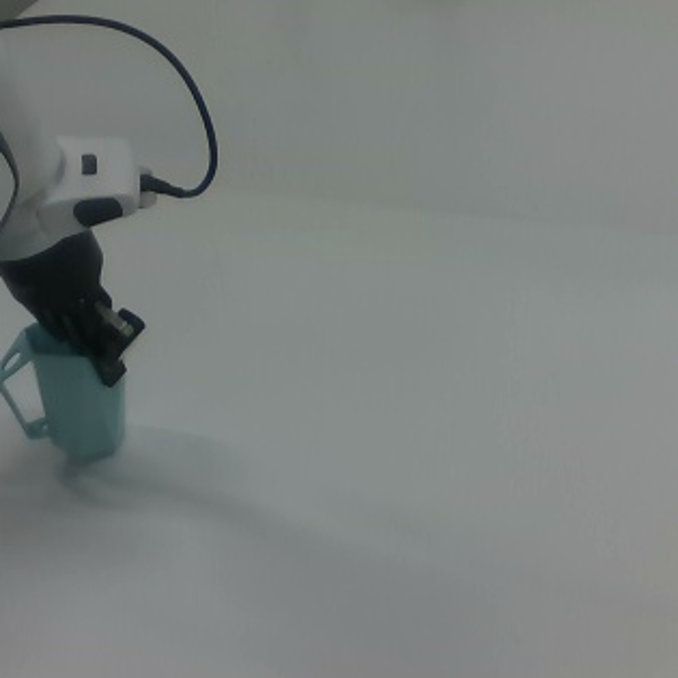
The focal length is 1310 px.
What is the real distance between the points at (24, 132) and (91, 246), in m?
0.125
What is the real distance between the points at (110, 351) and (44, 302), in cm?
7.2
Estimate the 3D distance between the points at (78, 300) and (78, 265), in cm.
3.4
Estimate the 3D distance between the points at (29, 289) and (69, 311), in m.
0.049
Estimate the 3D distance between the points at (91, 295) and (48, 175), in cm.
11.4
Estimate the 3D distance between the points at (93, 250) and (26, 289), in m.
0.055
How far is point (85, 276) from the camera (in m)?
0.936
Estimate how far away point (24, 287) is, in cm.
92.7
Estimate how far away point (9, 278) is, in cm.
92.7
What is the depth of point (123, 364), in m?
1.037
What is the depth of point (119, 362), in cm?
103.2
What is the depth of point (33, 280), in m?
0.919
